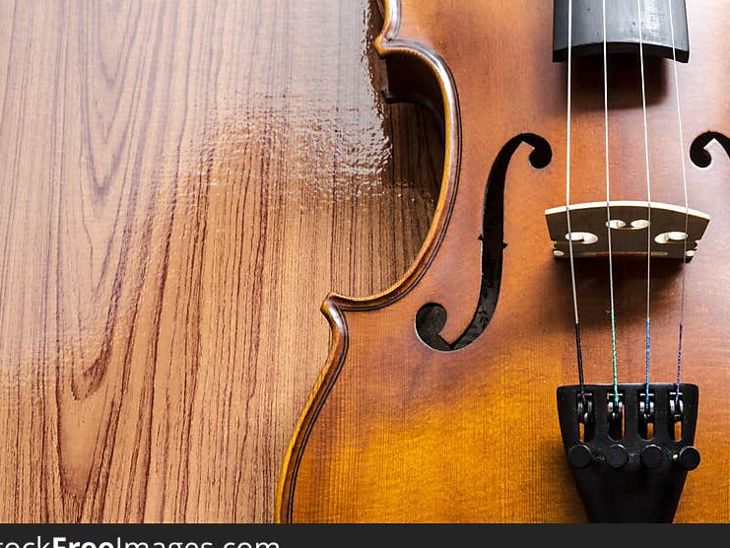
Prompt: How far is the black tailpiece at x=630, y=447 away from the violin bridge at x=628, y=229? In centimeters, please.
Response: 6.6 centimeters

Prompt: How far is the surface at x=385, y=131 away from the surface at x=431, y=333? In centimeters, please.
Response: 12.8 centimeters

Prompt: How far is the surface at x=680, y=169 away from the surface at x=526, y=75? In centimeters, please.
Response: 5.8 centimeters

Prompt: I need to know: is the black tailpiece at x=630, y=447 nearer the camera than the surface at x=526, y=75 is? Write 1 for yes and 0 for no.
Response: 1

Prompt: Depth to the violin bridge at x=628, y=229, please. In centimeters, please.
Response: 38.8 centimeters

Prompt: Depth of the surface at x=680, y=169 from the viewer? In centimeters, please.
Response: 41.3 centimeters

